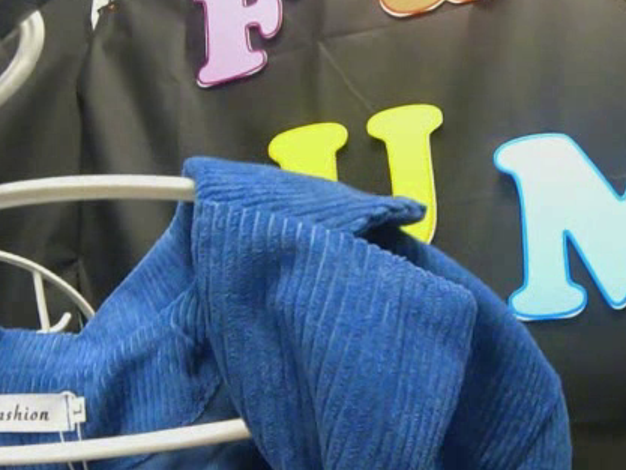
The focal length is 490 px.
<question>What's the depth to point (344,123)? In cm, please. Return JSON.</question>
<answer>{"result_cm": 90.2}</answer>
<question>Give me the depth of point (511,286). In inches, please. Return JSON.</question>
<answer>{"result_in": 28.6}</answer>
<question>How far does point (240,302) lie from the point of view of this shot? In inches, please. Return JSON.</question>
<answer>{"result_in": 5.3}</answer>
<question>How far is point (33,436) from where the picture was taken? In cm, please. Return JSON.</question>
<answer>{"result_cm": 15.3}</answer>
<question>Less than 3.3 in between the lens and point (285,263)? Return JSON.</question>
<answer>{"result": false}</answer>
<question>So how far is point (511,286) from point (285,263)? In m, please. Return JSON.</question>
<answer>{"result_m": 0.683}</answer>
